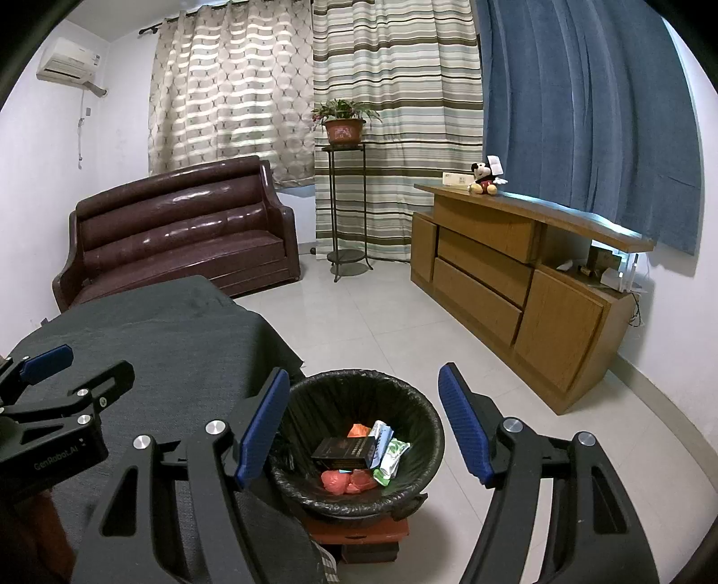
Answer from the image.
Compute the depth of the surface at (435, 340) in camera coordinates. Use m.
1.263 m.
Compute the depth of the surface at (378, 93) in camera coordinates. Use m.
1.632 m.
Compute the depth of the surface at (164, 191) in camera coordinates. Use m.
1.596 m.
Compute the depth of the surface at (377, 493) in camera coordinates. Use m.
0.286 m.
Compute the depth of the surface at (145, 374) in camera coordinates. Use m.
0.261 m.
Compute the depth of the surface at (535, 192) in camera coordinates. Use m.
1.213 m.
